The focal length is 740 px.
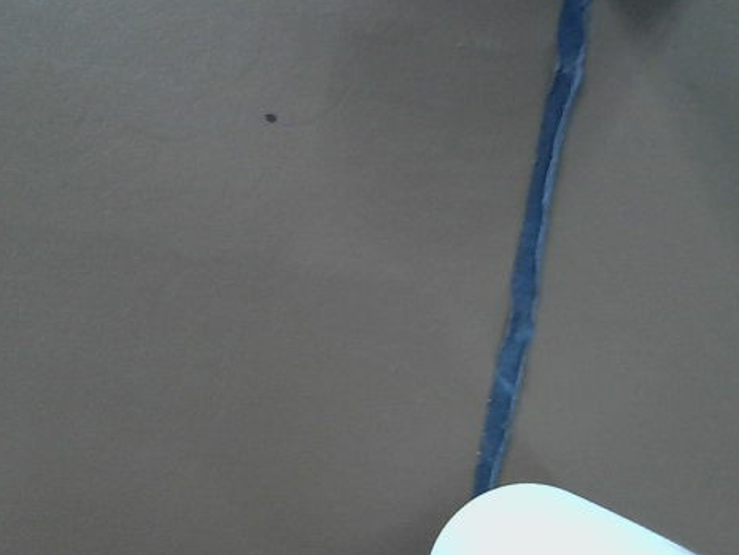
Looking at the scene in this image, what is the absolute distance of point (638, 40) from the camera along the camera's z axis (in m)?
0.23

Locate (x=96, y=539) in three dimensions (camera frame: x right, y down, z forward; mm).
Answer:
(-82, 79, 220)

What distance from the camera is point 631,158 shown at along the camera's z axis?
0.23 metres

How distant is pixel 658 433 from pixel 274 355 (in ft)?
0.40

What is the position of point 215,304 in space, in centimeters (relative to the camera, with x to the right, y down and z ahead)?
(-4.6, 0.8, 22.2)

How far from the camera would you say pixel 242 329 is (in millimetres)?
223

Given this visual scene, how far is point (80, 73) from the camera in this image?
0.726ft

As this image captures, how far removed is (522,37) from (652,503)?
149 mm

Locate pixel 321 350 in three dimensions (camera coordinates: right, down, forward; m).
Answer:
(-0.014, 0.022, 0.223)

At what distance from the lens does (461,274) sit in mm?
225

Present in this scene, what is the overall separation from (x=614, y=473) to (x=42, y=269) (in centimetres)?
18.4

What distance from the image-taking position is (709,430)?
227mm

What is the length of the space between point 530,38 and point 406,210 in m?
0.06

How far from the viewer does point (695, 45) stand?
0.748 ft

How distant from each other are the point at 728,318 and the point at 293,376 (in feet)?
0.45

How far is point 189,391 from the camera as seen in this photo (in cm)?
22.2

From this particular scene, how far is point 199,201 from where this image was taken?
0.22m

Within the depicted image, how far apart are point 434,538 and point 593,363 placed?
0.07m
